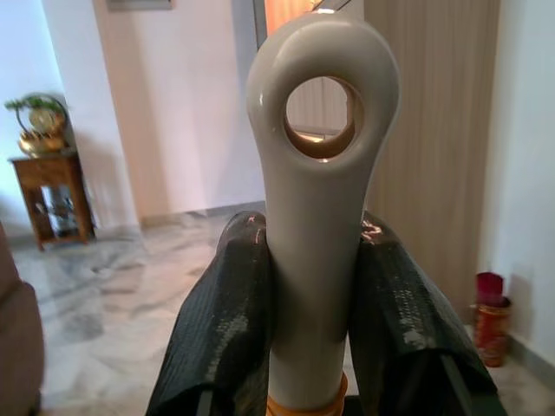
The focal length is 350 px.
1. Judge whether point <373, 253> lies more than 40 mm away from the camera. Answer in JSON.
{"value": true}
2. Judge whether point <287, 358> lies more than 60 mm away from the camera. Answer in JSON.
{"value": true}
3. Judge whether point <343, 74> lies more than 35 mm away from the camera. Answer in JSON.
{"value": true}
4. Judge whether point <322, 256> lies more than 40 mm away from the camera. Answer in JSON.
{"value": true}
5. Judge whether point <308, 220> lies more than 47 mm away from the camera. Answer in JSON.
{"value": true}
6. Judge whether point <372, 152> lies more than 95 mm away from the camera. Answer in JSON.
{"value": false}
